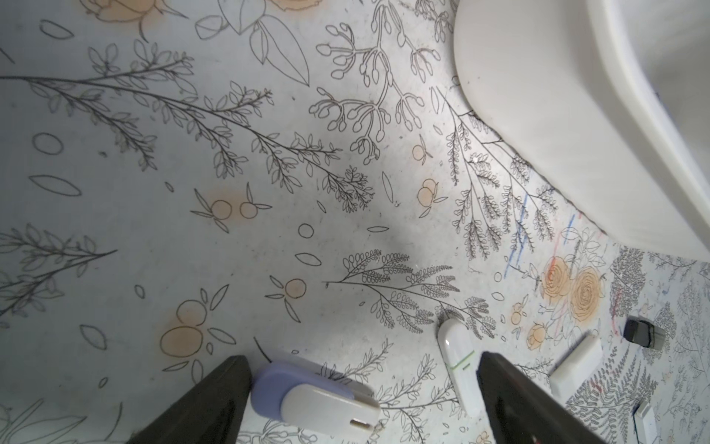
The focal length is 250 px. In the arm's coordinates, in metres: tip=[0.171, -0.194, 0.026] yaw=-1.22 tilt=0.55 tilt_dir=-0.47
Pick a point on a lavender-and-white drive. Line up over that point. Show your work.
Lavender-and-white drive: pixel (307, 399)
Going straight down, the gripper lands at: (341, 339)
Error right in the picture ≈ -0.016 m
Error up in the picture ≈ -0.019 m
Picture right, in the arm's axes = (cos(yaw), sin(yaw)) = (cos(-1.22), sin(-1.22)) = (0.344, -0.939)
Picture up, in the arm's axes = (-sin(yaw), cos(yaw)) = (0.939, 0.344)
Move = error right × picture right + error up × picture up = -0.016 × (0.344, -0.939) + (-0.019) × (0.939, 0.344) = (-0.023, 0.008) m
New position = tip + move = (0.171, -0.194) + (-0.023, 0.008) = (0.148, -0.186) m
Distance to move = √((-0.023)² + 0.008²) = 0.024 m
Lined up before moving (within 0.02 m)? 0.024 ≥ 0.02, so no
